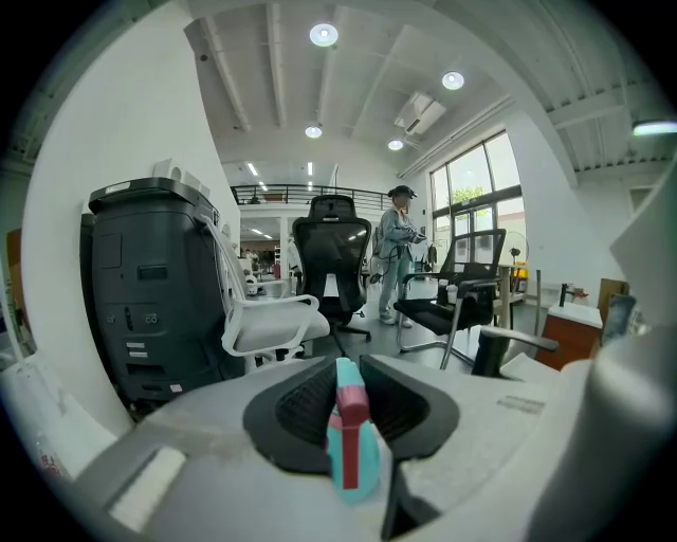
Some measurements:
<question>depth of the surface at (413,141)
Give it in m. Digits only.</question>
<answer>4.14</answer>
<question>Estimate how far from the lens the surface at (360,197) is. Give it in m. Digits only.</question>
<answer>5.54</answer>
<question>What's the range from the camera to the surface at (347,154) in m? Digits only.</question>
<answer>5.05</answer>
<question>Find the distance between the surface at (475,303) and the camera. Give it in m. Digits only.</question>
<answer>0.81</answer>
